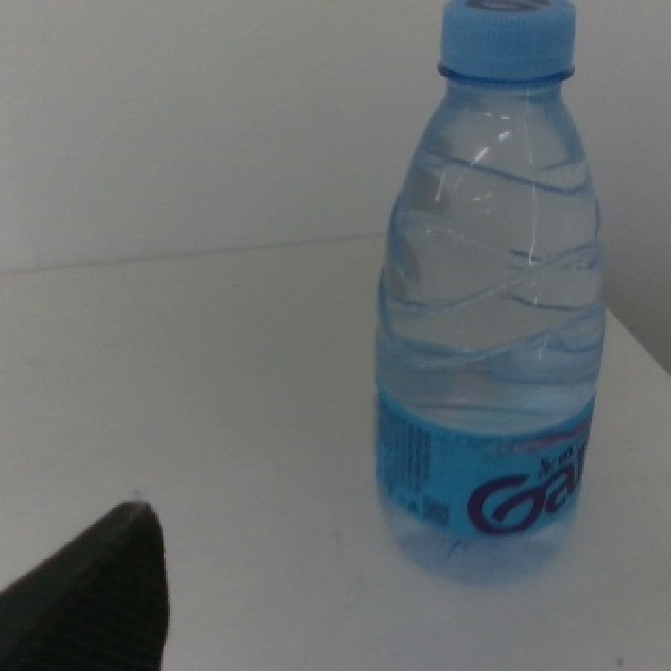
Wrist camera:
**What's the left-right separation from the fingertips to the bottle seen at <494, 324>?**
Right by 23 millimetres

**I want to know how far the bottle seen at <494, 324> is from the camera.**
219 millimetres

